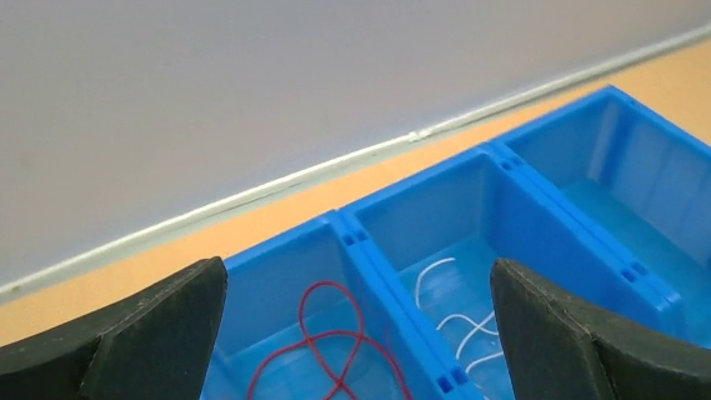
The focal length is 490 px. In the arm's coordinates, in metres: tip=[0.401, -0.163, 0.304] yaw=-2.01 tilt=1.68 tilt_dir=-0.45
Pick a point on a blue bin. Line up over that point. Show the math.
Blue bin: at (657, 195)
Where the gripper would land: below the image
Offset right in the image ≈ 0.249 m
Offset up in the image ≈ 0.249 m
Image right, in the arm's axes = (cos(yaw), sin(yaw)) = (cos(-2.01), sin(-2.01)) = (-0.425, -0.905)
Image up, in the arm's axes = (-sin(yaw), cos(yaw)) = (0.905, -0.425)
Move = offset right × image right + offset up × image up = 0.249 × (-0.425, -0.905) + 0.249 × (0.905, -0.425) = (0.120, -0.331) m
New position = tip + move = (0.401, -0.163) + (0.120, -0.331) = (0.521, -0.494) m
Distance to move = √(0.120² + (-0.331)²) = 0.352 m
Already lined up (within 0.02 m)? 0.352 ≥ 0.02, so no
